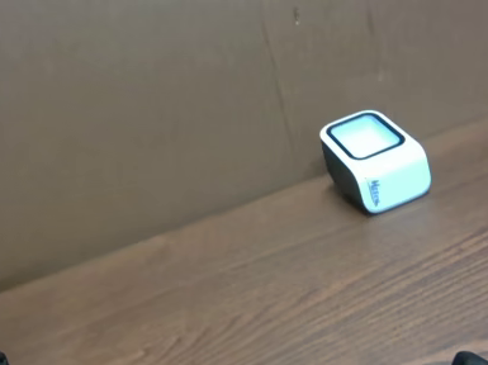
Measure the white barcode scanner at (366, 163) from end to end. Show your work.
Real span ≈ 10.9 cm
Opposite edges: (332, 177), (418, 142)
Span in the image = √((418 - 332)² + (177 - 142)²) = 93 px
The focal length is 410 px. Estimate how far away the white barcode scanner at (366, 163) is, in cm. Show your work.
Depth = focal length · real span / span in the image = 410 · 10.9 / 93 = 48.1 cm
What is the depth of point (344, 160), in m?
0.495
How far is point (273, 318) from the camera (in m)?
0.398
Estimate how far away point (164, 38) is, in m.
0.547
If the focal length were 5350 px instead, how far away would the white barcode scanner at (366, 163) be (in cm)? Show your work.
Depth = focal length · real span / span in the image = 5350 · 10.9 / 93 = 627.0 cm
